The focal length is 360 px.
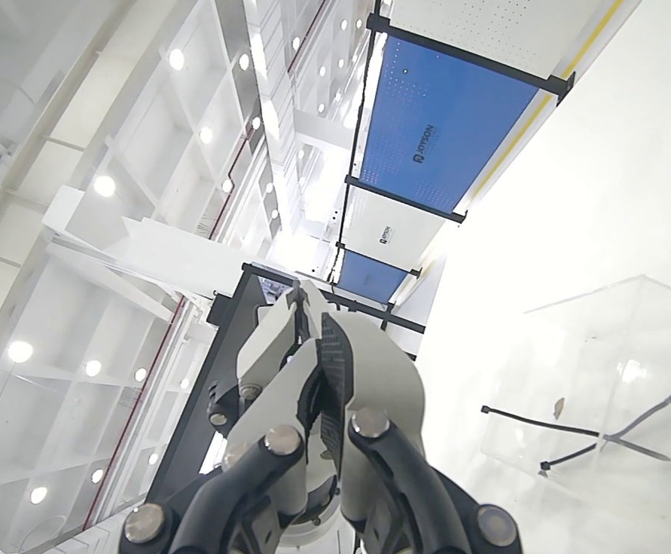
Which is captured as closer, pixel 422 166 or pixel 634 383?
pixel 634 383

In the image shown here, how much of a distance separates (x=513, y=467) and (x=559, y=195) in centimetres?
25.5

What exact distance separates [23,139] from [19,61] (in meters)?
0.554

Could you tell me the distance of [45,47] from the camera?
2.861m

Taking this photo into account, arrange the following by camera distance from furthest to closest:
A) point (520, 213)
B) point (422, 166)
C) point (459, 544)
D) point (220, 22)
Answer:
point (220, 22) → point (422, 166) → point (520, 213) → point (459, 544)

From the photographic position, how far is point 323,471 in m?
0.188

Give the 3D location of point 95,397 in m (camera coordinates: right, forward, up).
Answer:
(-2.621, 3.850, -1.320)

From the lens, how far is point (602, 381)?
0.210 meters

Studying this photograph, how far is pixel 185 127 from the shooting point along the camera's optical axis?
4115 mm

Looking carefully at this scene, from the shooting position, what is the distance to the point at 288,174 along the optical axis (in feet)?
17.880

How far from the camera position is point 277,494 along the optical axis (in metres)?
0.072

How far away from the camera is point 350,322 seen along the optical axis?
0.106 m

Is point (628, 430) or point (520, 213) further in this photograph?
point (520, 213)

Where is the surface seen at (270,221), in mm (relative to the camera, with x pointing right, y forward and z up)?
(-983, 5550, 772)

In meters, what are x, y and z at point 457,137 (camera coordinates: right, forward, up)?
(0.706, 2.226, 0.801)

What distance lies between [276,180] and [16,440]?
4.154 metres

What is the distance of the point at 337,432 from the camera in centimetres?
10.3

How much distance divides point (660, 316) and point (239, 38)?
5.401 m

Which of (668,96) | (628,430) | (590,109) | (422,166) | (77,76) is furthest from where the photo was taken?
(77,76)

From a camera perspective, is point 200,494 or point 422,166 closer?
point 200,494

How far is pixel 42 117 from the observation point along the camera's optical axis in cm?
293.7

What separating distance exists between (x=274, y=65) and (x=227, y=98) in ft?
2.381

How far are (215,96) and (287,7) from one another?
1.597m
